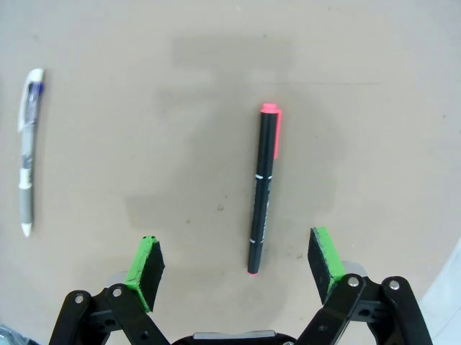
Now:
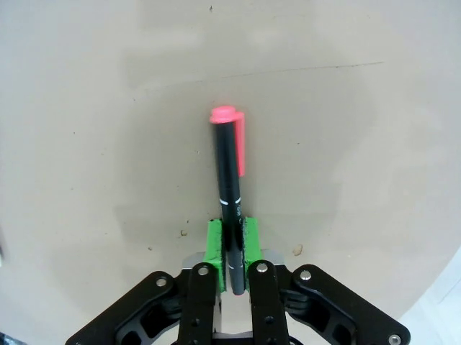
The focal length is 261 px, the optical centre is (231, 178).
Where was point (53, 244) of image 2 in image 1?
[97, 214]
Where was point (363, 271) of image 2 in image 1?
[364, 262]
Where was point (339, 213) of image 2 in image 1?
[344, 200]
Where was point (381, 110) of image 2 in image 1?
[373, 117]
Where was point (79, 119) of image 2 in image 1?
[154, 102]
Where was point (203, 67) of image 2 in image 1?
[253, 76]
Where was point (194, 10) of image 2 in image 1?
[250, 36]
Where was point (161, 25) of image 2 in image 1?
[227, 43]
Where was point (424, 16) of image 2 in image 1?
[405, 49]
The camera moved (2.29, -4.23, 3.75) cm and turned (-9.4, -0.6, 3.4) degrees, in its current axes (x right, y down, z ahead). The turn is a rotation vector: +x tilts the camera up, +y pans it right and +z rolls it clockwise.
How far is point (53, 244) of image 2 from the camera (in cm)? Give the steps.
Match in image 1: (97, 214)
Lens distortion: too large to triangulate
Depth ≈ 14.8 cm
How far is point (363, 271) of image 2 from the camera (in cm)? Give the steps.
Match in image 1: (364, 262)
Lens distortion: too large to triangulate
Depth ≈ 19.3 cm
